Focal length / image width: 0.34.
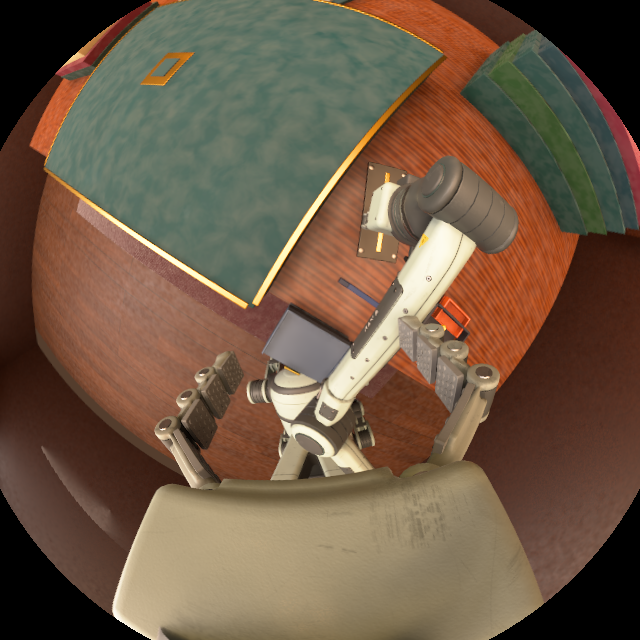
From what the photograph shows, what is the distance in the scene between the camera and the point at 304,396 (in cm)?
65.1

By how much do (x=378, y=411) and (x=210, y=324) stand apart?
4.568 ft

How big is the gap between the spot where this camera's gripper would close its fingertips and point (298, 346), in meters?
0.323

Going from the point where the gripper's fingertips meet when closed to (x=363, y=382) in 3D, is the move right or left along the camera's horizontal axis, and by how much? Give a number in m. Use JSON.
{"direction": "right", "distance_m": 0.048}

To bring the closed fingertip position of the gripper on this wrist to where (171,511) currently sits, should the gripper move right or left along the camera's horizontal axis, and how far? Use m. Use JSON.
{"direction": "left", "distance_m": 0.032}

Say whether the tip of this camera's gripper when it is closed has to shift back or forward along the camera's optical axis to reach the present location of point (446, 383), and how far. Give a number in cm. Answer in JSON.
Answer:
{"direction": "back", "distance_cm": 6.6}

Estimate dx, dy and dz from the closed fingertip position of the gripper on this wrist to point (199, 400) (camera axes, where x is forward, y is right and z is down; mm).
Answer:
(-52, -60, 22)

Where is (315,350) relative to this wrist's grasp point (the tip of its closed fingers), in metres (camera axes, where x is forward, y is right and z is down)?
(0.322, -0.007, 0.046)

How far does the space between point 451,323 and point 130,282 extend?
189.5 cm

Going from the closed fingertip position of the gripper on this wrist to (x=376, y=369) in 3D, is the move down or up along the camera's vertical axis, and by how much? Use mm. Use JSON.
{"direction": "down", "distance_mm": 27}

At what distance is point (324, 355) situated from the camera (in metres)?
0.475

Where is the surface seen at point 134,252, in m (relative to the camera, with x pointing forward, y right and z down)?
(1.087, -1.301, -0.473)

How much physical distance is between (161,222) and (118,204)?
15.1 centimetres

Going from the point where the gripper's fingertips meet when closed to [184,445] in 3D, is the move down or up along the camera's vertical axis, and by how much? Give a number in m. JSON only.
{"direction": "down", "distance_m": 0.031}

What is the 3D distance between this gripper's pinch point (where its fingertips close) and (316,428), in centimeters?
18.1

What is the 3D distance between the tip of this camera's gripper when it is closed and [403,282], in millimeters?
80

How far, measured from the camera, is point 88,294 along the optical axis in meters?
1.170

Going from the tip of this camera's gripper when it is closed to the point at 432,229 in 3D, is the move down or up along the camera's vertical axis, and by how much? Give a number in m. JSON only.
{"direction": "up", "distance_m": 0.082}

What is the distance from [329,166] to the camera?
281 mm

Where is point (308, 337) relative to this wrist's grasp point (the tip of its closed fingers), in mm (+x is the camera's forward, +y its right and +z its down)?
(311, -22, 17)
